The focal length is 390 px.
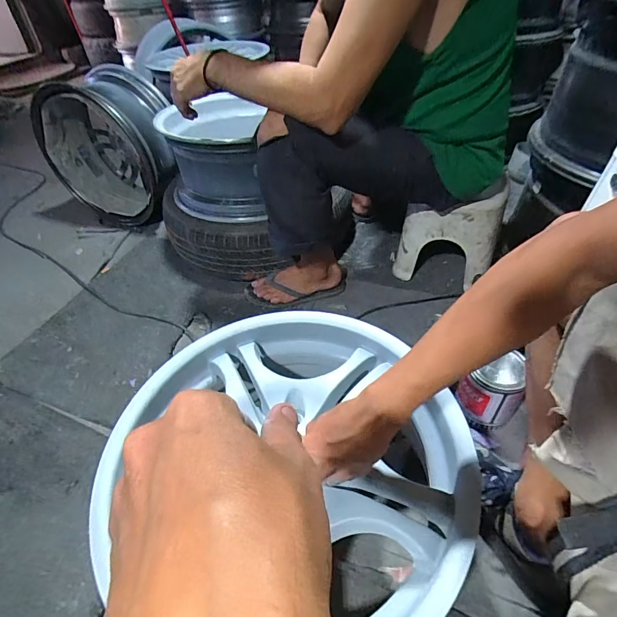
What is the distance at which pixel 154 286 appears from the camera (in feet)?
3.469

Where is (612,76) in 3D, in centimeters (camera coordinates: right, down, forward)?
(57.7, -44.1, 73.8)

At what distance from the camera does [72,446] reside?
0.731 m

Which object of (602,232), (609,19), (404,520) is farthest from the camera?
(609,19)

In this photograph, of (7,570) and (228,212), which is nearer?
(7,570)

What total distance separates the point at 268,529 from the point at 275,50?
2.444m

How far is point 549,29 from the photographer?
3.731 feet

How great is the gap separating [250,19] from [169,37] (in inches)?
40.03

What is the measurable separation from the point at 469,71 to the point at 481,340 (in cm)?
51.4

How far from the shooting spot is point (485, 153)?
29.29 inches

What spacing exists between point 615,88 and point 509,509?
781mm

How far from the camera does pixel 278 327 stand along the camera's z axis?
645 millimetres

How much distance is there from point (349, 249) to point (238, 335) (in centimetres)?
58.4

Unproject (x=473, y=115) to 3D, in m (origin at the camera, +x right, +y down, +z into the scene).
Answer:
(0.292, -0.342, 0.688)

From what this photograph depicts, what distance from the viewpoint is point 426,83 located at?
0.649 m

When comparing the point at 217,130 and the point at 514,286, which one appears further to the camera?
the point at 217,130

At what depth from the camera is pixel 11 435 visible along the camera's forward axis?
74.6cm

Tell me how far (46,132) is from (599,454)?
1.490 meters

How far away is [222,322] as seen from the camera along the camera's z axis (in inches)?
37.90

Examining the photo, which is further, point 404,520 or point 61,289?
point 61,289

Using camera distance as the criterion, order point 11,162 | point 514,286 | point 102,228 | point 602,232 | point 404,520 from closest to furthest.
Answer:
point 602,232 < point 514,286 < point 404,520 < point 102,228 < point 11,162

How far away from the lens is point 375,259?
108.7 cm

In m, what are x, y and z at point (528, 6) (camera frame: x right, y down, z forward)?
(0.577, -0.793, 1.021)
